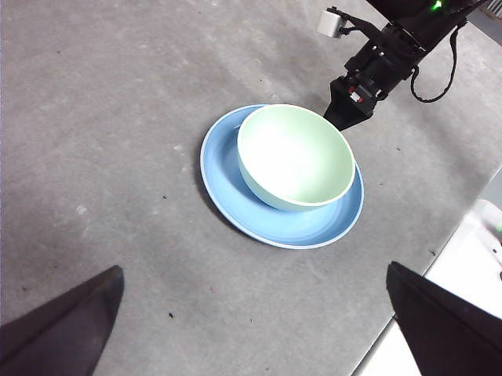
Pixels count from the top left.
**How far are the tips of the gripper jaws from the blue plate located at 295,230?
[1] 0.279m [2] 0.151m**
1

**How much further along its pointing direction must the tool tip go to reach the level of the green bowl located at 296,164?
[1] 0.335m [2] 0.163m [3] 0.079m [4] 0.038m**
1

**Are the gripper and the green bowl located at 296,164 aligned to within 0.037m?
[1] Yes [2] No**
2

